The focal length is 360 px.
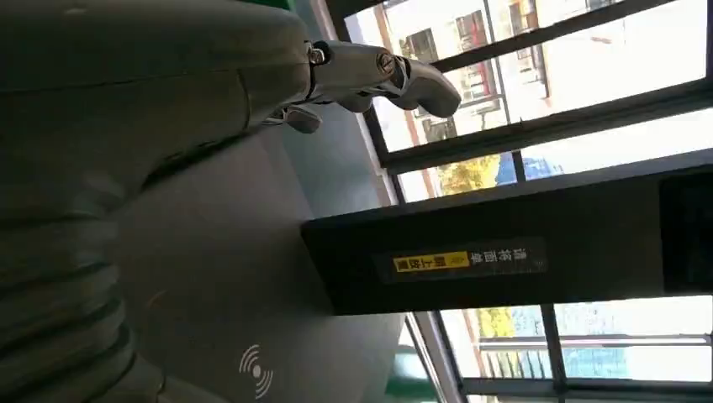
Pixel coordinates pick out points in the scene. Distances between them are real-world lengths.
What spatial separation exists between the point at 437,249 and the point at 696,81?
6.106 feet

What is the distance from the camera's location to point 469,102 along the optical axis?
1.89 metres

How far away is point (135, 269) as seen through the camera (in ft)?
0.80

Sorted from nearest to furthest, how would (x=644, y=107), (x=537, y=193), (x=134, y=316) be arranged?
(x=134, y=316)
(x=537, y=193)
(x=644, y=107)

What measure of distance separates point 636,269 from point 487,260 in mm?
127

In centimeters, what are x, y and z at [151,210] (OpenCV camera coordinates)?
(-15.5, 0.6, 26.4)

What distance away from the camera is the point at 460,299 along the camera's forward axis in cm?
39.5

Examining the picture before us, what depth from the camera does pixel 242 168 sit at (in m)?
0.37

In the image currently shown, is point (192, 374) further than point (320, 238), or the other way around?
point (320, 238)

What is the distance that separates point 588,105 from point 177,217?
194.4cm

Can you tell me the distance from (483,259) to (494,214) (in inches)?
2.03

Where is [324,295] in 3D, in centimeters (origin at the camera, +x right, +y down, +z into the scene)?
(-4.7, 11.9, 46.1)

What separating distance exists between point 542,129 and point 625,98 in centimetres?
36.0

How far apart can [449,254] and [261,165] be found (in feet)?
0.74

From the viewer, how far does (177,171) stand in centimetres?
29.3

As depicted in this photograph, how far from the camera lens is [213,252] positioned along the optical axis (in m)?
0.31

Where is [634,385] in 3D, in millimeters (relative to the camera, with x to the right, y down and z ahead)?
(1640, 1106, 2140)

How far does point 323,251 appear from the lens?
1.436 ft

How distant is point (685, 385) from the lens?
2.04m

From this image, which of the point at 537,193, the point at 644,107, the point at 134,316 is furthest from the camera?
the point at 644,107

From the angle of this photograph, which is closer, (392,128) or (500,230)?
(500,230)

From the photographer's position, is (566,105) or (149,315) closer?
(149,315)

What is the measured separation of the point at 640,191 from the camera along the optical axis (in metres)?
0.30
